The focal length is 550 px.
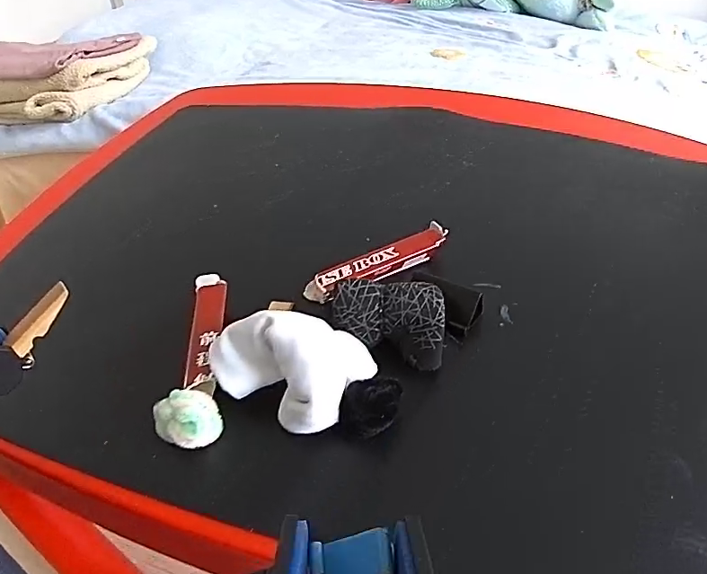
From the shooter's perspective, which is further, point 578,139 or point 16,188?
point 16,188

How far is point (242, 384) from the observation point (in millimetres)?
247

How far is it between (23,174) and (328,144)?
69.3cm

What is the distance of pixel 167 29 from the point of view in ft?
3.404

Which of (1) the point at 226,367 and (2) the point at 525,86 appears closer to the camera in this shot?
(1) the point at 226,367

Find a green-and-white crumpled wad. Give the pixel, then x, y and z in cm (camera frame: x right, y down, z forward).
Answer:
(186,422), at (-7.4, 5.8, 23.2)

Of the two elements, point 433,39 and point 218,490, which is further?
point 433,39

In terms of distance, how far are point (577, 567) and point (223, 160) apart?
1.379 ft

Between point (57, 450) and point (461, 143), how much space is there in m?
0.395

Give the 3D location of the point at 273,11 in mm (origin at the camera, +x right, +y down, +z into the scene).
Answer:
(-187, -685, 1229)

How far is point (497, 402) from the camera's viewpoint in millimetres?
252

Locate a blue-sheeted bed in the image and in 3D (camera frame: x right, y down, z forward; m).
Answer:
(661, 66), at (0.644, -0.503, 0.989)

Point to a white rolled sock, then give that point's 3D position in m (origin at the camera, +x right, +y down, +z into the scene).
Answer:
(296,364), at (-0.024, 0.033, 0.233)

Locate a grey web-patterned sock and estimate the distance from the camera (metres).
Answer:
(391, 314), 0.261 metres

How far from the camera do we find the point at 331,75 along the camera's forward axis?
85.8 centimetres

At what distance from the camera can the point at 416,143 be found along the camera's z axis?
0.477 metres

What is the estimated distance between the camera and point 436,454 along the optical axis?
231 mm

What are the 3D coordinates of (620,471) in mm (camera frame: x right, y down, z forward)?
(120, 77, 216)

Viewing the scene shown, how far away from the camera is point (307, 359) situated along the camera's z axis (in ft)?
0.766

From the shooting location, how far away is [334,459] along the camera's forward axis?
0.232m

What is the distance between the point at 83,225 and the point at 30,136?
22.20 inches
